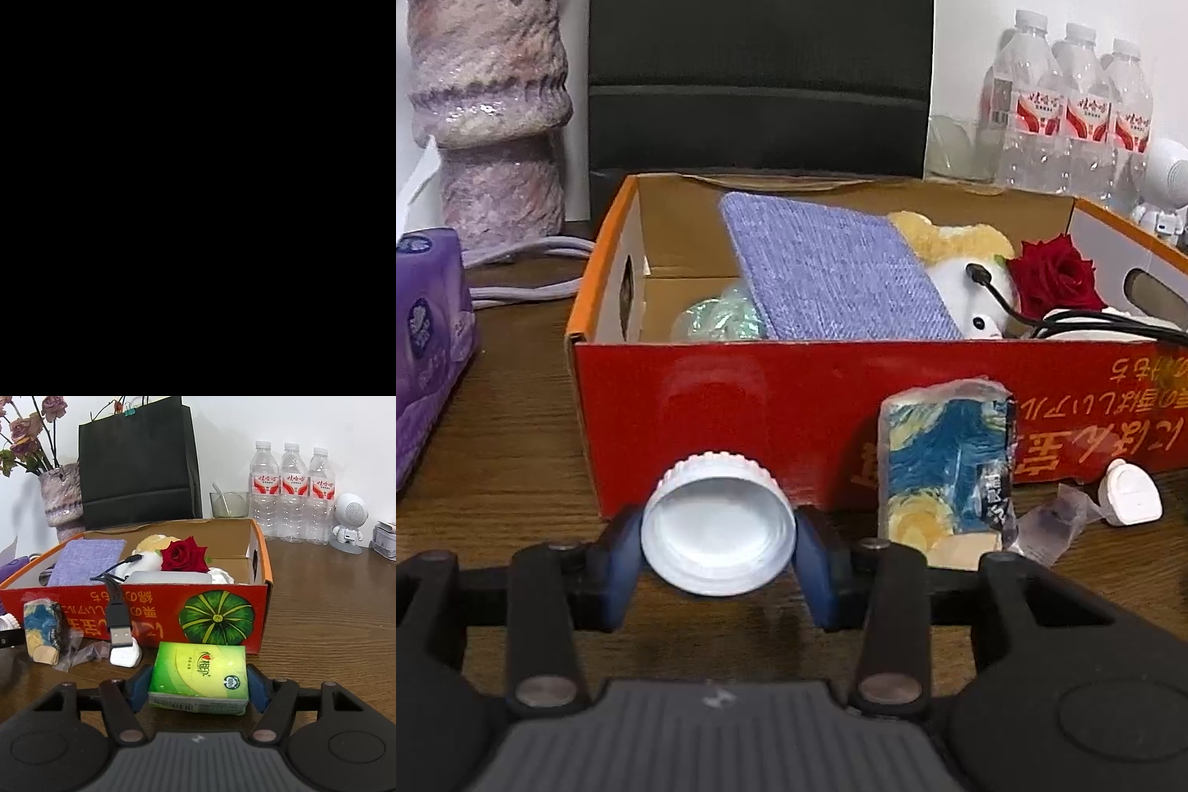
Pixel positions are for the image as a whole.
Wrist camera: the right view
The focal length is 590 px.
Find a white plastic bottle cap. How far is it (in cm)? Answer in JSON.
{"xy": [717, 531], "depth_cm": 13.7}
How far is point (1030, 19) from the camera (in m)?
0.423
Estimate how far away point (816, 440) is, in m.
0.182
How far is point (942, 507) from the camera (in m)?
0.167
